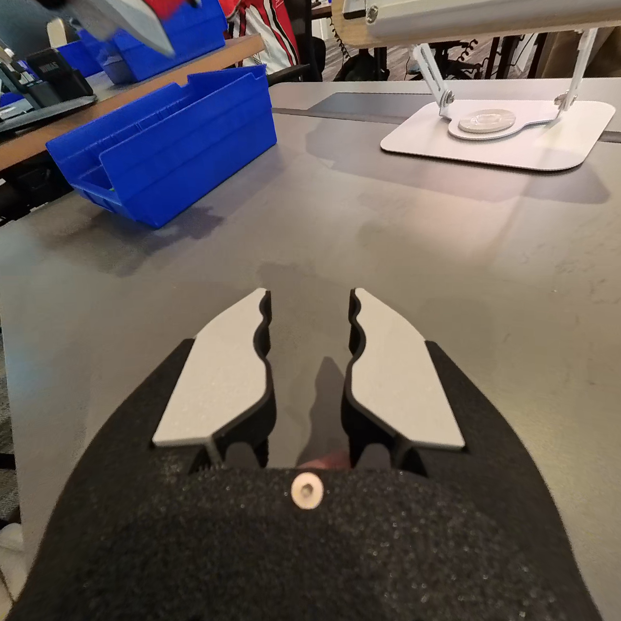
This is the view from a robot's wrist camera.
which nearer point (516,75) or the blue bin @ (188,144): The blue bin @ (188,144)
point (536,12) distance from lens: 18.7 cm
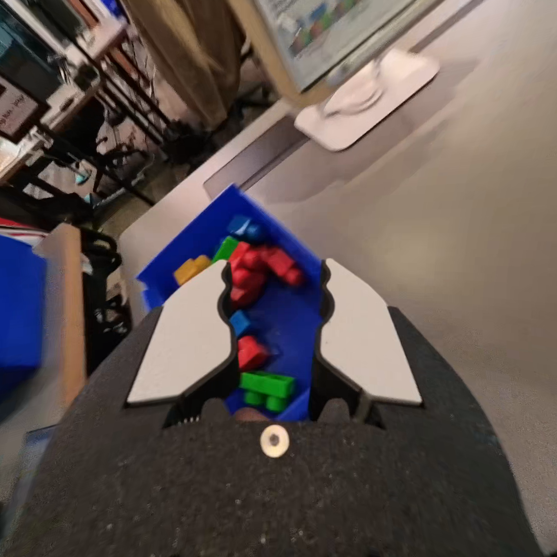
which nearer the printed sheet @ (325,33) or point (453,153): The printed sheet @ (325,33)
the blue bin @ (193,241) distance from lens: 37.8 cm
